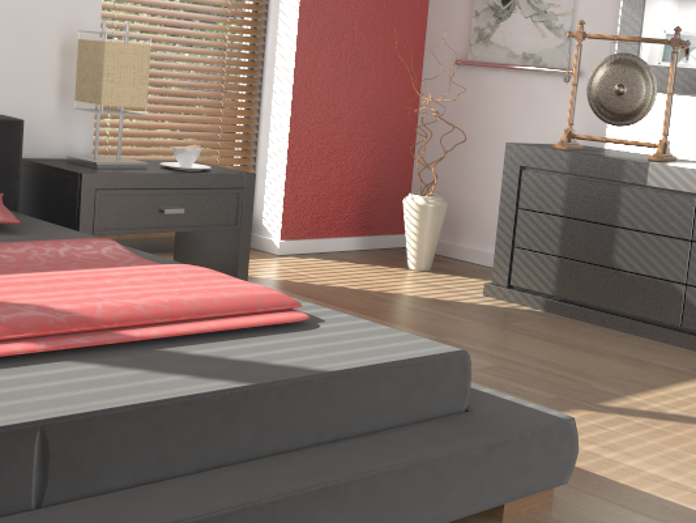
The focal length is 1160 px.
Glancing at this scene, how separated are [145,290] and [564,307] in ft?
7.41

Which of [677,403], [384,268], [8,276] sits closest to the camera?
[8,276]

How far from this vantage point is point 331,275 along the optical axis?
469 centimetres

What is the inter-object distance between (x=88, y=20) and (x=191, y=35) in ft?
2.25

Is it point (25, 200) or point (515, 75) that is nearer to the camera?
point (25, 200)

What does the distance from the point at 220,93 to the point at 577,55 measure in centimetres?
154

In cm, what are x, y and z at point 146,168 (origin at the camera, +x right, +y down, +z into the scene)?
(-70, -33, 407)

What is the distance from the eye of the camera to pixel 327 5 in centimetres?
501

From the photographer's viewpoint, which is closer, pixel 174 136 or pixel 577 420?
pixel 577 420

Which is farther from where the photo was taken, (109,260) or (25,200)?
(25,200)

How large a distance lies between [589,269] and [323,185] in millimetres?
1462

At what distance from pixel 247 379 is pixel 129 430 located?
252 millimetres

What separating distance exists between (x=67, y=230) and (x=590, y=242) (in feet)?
6.16

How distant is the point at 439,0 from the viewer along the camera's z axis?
538 centimetres

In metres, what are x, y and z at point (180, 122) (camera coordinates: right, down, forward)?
(-0.70, -0.58, 4.90)

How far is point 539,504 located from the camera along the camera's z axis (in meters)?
2.31

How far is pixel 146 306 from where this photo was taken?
2219 mm

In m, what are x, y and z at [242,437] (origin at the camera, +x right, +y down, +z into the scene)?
(-0.17, 0.28, 1.91)

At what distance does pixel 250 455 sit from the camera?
193cm

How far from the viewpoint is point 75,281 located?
2.37 m

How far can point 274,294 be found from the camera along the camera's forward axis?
244cm

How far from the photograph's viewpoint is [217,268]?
4328 millimetres

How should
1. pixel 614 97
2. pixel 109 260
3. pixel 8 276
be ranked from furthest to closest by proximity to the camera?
pixel 614 97 > pixel 109 260 > pixel 8 276
